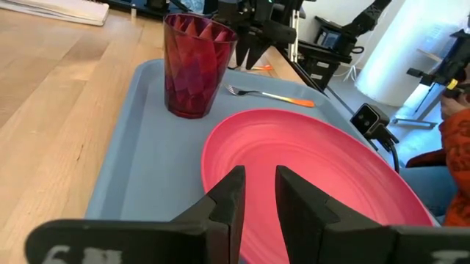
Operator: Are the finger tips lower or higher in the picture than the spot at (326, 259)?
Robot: higher
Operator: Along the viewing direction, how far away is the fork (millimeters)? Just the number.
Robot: 431
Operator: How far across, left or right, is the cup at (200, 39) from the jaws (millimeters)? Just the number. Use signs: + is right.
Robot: -51
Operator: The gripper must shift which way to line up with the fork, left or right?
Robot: left
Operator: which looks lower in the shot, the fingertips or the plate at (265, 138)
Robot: the fingertips
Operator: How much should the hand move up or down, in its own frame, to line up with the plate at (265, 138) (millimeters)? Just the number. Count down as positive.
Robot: 61
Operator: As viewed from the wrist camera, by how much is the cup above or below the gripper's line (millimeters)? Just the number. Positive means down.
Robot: -64
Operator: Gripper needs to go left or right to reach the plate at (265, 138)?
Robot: right
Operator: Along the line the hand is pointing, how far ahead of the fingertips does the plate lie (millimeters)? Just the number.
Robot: 210
